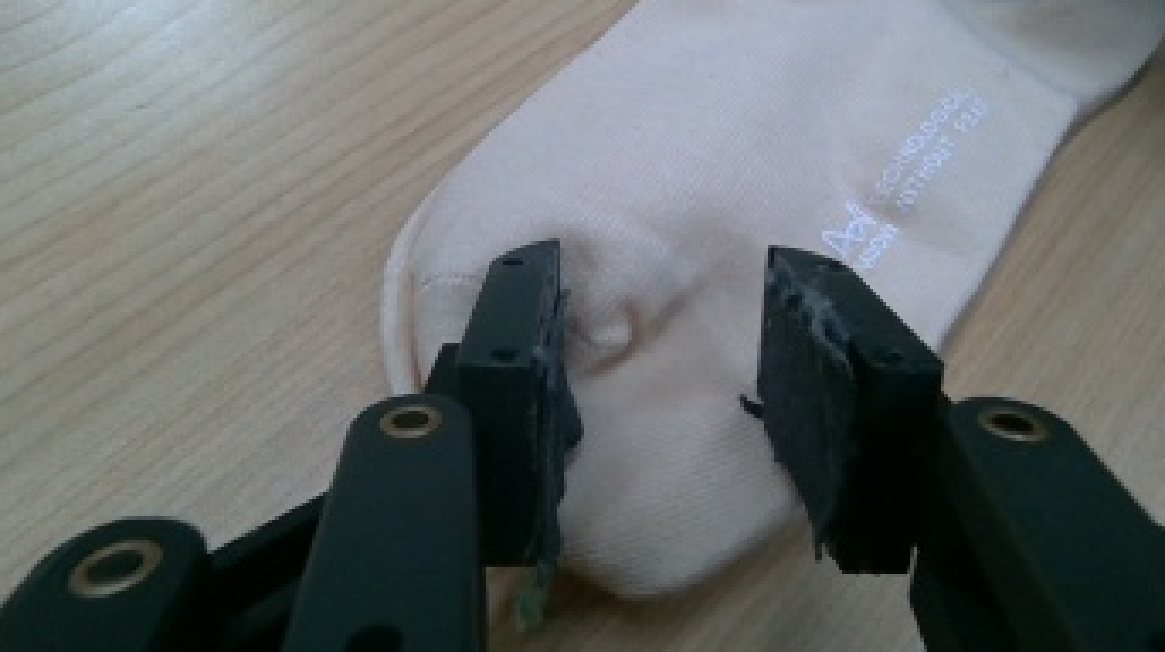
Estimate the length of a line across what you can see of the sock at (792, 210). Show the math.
Actual size ≈ 8.1 cm
Endpoints: (596, 41), (941, 338)
Apparent size = √((941 - 596)² + (338 - 41)²) = 455 px
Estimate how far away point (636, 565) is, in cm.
9.9
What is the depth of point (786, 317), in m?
0.09
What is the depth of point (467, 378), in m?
0.07
